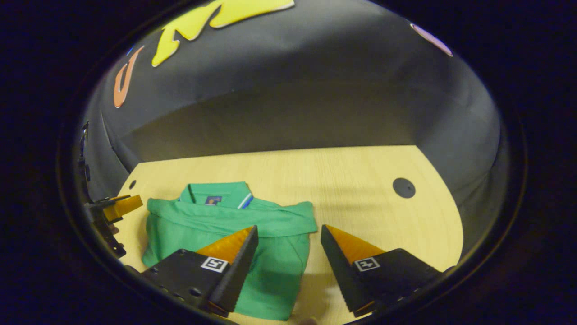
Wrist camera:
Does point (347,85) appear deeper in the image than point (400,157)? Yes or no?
No.
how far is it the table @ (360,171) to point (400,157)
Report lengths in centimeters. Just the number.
14.1
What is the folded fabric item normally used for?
Wearing as clothing.
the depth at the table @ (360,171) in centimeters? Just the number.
26.9
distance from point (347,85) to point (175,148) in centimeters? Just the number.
46.7
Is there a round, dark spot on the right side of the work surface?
Yes, there is a round, dark spot on the right side of the surface.
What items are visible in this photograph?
The photograph shows a green garment, a light wooden tabletop, gripper jaws, a dark backdrop and some colourful letter shapes.
